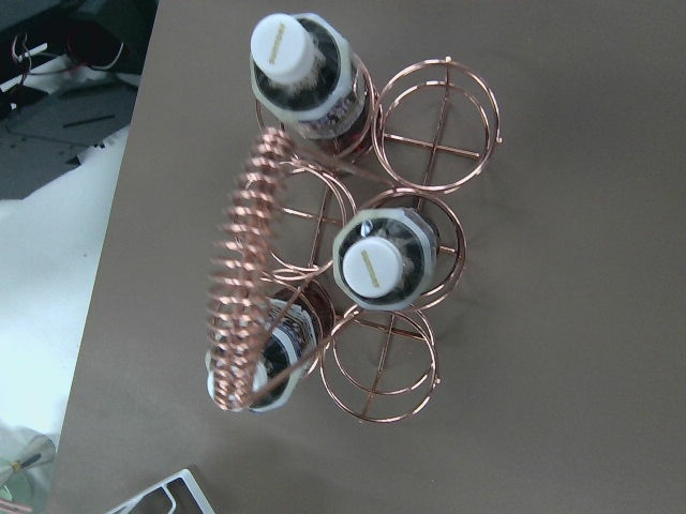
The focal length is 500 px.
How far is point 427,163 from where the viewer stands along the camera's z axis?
1.520 feet

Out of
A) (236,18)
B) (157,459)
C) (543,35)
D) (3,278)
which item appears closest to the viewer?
(543,35)

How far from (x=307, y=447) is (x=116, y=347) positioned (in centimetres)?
22.5

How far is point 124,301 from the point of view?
0.518 meters

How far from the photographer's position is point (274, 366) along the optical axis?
1.042 feet

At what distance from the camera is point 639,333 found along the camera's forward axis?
1.483 feet

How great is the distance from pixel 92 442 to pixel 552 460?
477mm

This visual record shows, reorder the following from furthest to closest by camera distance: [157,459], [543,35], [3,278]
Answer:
1. [3,278]
2. [157,459]
3. [543,35]

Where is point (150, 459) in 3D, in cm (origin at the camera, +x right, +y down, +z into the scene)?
(-20.6, 21.4, 53.3)

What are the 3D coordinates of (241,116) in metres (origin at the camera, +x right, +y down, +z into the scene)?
(-0.099, -0.140, 0.484)

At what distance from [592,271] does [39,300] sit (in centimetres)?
63.0

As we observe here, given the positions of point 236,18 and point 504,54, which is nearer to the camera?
point 504,54

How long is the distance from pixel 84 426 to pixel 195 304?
0.192 m

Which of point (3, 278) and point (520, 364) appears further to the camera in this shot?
point (3, 278)

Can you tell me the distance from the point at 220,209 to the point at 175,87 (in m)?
0.128

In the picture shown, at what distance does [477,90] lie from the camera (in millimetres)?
454

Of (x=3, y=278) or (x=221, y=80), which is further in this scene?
(x=3, y=278)

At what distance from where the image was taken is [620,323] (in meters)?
0.454

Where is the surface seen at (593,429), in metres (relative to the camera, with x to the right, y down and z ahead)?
(0.234, 0.160, 0.466)

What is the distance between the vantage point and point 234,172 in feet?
1.608

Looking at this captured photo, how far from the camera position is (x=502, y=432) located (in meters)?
0.479

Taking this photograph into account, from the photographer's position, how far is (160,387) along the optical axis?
1.714 feet

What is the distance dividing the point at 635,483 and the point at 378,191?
0.364 metres
